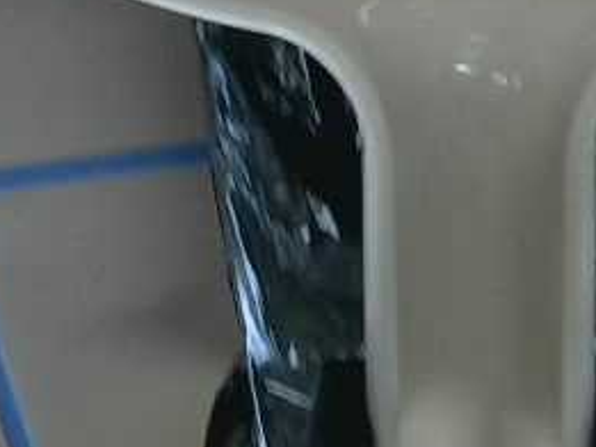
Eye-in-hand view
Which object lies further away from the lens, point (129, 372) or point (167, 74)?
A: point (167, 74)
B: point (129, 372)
B
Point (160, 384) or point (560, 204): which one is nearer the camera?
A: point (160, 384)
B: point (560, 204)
B
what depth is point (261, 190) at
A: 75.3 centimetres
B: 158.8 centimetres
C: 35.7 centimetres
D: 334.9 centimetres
C
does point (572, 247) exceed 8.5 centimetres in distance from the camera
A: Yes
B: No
A
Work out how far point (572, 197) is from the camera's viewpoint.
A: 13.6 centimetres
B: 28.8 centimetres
A
